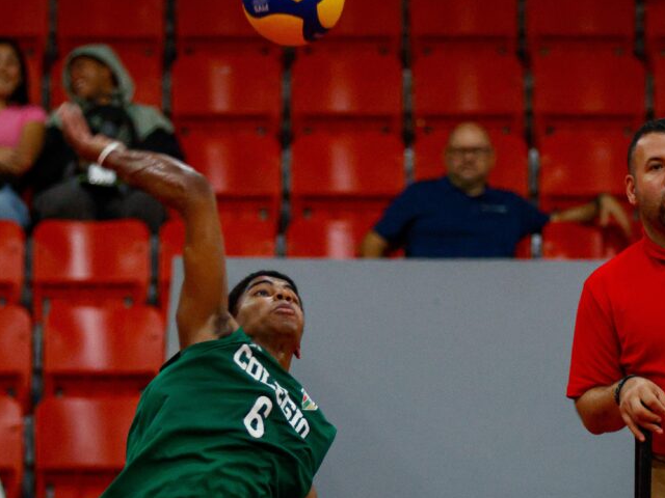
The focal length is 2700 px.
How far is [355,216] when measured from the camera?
1574 cm

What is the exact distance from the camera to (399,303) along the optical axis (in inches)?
457

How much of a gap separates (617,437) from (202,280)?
4.15 m

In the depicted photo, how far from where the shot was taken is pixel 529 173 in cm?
1609

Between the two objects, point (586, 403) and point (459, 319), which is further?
point (459, 319)

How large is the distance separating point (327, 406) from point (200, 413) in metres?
4.03

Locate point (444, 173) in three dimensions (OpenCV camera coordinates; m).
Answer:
(0.65, -0.44, 15.78)

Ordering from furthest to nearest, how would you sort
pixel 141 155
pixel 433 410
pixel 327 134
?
pixel 327 134
pixel 433 410
pixel 141 155

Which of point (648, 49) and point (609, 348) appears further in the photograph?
point (648, 49)

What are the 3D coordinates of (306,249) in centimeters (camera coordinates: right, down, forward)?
(-14, 0, 1466)

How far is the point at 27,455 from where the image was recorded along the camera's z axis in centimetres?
1386

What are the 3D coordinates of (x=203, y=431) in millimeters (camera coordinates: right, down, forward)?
(-349, 492, 7298)

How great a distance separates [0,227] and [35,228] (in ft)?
0.67

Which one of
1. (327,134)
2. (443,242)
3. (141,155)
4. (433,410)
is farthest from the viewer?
(327,134)

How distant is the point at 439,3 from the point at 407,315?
637 cm

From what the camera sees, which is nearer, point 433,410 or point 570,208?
point 433,410

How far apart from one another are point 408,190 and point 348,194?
1.81 metres

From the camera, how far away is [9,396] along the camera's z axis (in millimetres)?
13893

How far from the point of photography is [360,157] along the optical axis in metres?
15.9

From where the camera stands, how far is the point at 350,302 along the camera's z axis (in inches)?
455

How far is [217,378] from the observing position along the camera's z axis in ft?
24.4

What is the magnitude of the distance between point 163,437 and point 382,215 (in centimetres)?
688

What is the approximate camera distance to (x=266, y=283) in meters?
8.72
